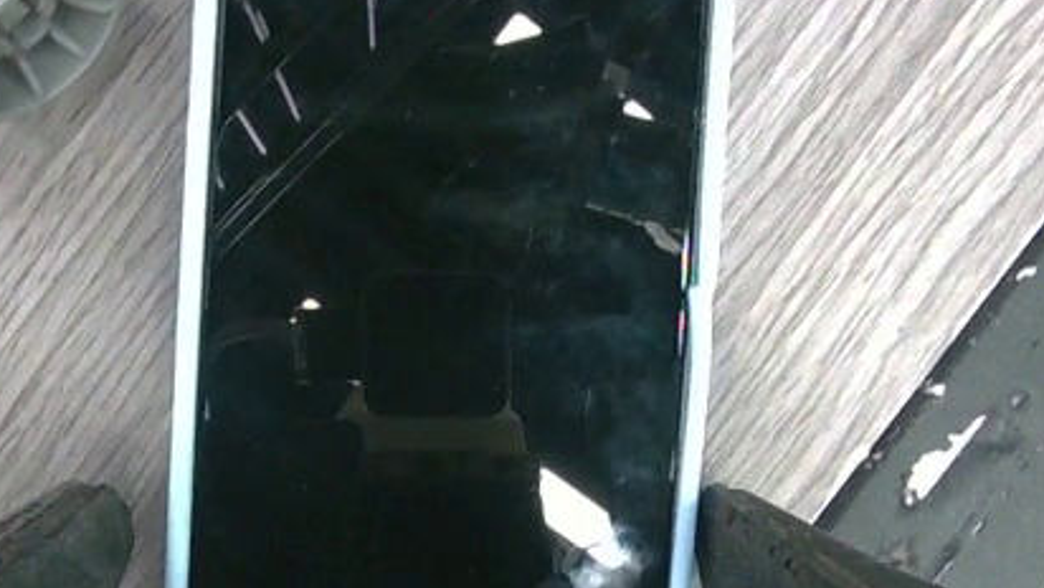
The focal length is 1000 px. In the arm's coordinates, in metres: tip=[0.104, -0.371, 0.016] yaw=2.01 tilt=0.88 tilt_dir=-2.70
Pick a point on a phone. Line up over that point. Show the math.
Phone: pixel (464, 21)
Spot straight below the gripper: (408, 517)
Gap right in the image ≈ 0.008 m
Gap up in the image ≈ 0.070 m
Image right, in the arm's axes = (cos(yaw), sin(yaw)) = (cos(2.01), sin(2.01)) = (-0.425, 0.905)
Image up, in the arm's axes = (-sin(yaw), cos(yaw)) = (-0.905, -0.425)
Move = gap right · image right + gap up · image up = 0.008 · (-0.425, 0.905) + 0.070 · (-0.905, -0.425) = (-0.067, -0.023) m
Goal = tip + move = (0.104, -0.371) + (-0.067, -0.023) = (0.037, -0.394) m
Distance to move = √((-0.067)² + (-0.023)²) = 0.071 m
Lined up to begin with (within 0.02 m)? 0.071 ≥ 0.02, so no
